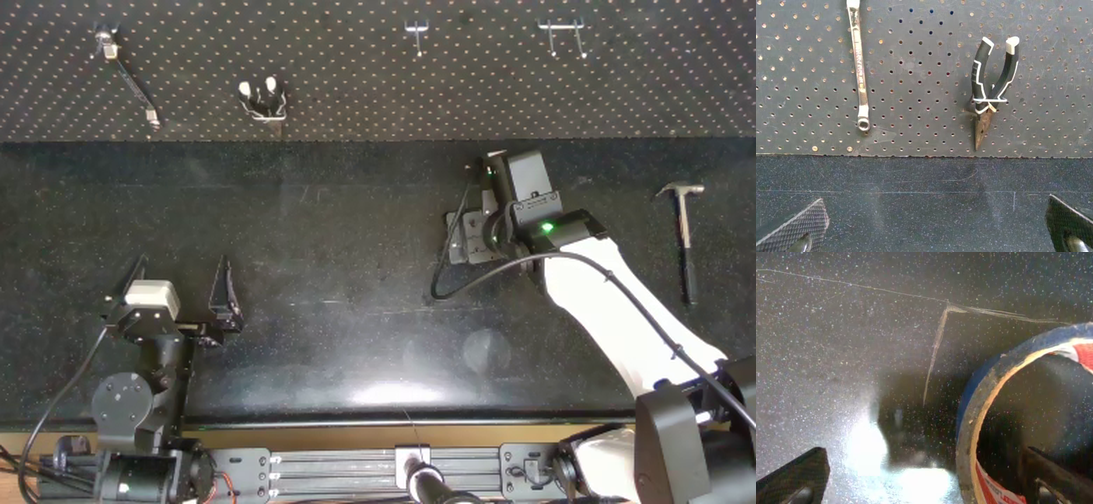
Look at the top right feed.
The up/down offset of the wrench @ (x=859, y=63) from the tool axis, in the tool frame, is 15 millimetres up.
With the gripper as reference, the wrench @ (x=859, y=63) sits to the left.
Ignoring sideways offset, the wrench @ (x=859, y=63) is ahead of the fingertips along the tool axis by 224 millimetres.
